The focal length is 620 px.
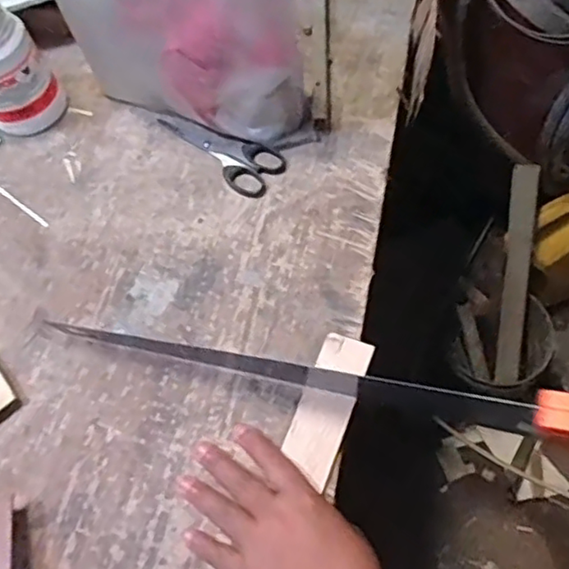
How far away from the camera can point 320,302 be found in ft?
1.770

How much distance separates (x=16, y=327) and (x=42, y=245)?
0.274 ft

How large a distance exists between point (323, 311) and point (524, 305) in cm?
63.5

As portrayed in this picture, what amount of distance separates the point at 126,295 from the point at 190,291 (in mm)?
60

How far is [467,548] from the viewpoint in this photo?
109.6 cm

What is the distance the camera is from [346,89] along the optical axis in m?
0.639

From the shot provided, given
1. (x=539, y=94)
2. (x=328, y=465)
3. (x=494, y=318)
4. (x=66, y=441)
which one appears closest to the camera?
(x=328, y=465)

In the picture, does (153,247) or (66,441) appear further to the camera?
(153,247)

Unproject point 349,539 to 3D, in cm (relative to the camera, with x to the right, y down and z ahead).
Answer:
(4.5, 17.1, 42.8)

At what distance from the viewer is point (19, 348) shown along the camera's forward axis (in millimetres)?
561

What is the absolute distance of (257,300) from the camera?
0.549m

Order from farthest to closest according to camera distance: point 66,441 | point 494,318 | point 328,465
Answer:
point 494,318
point 66,441
point 328,465

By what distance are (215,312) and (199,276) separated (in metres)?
0.040

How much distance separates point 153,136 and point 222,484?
0.362 meters

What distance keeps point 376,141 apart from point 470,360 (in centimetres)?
54.9

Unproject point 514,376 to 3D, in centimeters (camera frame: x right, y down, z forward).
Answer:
(39.9, 15.6, 105.6)

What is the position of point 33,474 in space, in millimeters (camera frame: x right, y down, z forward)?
(-196, 147, 512)

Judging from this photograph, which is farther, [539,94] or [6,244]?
[539,94]

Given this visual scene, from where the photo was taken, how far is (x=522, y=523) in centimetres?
109.3

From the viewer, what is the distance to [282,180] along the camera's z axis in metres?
0.600

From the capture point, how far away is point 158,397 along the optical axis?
0.525m

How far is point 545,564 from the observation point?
1.058 meters
